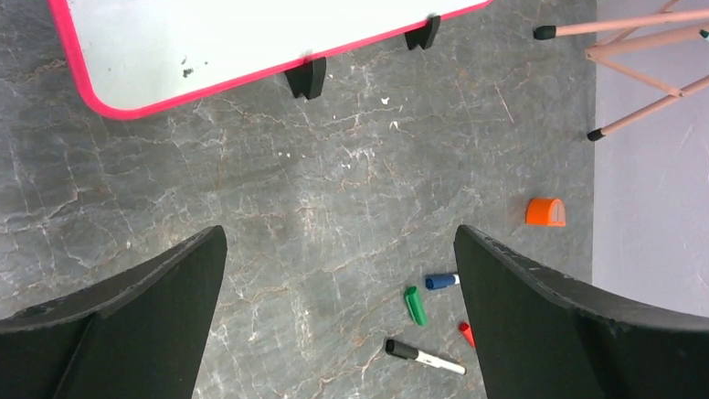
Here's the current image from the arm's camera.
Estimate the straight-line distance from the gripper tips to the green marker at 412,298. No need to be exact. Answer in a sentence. That's about 26 cm.
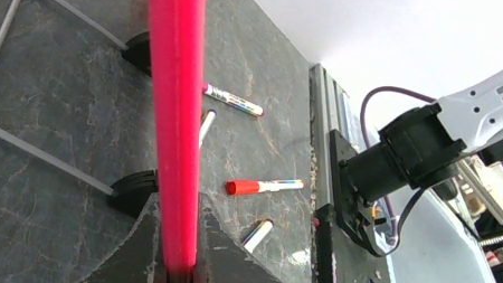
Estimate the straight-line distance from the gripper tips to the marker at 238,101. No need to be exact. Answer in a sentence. That's about 37 cm.
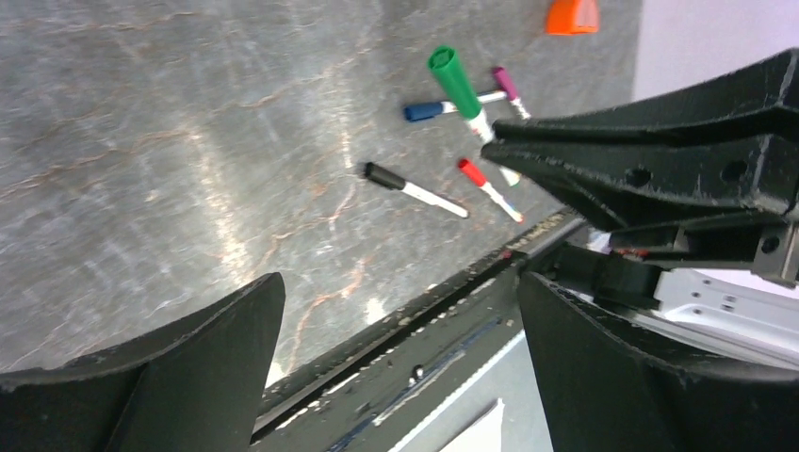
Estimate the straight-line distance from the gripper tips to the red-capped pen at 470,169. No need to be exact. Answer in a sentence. That's about 27 cm.
